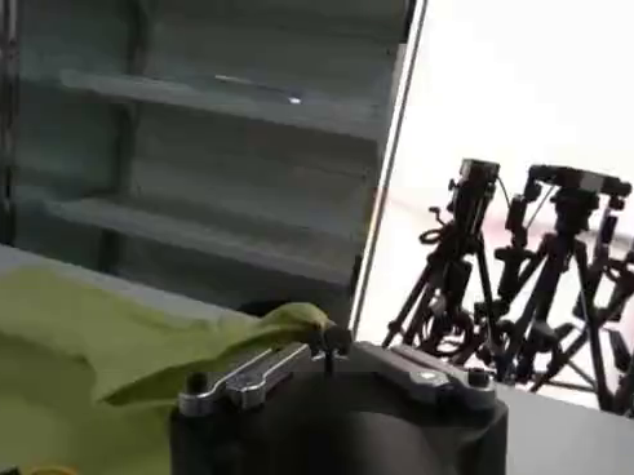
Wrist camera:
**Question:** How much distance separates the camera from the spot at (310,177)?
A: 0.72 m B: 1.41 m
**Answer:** B

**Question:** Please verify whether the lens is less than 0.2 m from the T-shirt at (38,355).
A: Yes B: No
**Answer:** B

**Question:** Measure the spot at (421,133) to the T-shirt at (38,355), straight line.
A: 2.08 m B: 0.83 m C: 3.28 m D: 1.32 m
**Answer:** D

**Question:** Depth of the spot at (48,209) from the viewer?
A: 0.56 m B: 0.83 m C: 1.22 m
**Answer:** C

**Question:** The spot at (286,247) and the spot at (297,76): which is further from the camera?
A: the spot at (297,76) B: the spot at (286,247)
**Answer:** A

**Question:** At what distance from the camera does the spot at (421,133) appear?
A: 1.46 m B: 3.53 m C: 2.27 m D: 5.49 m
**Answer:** A

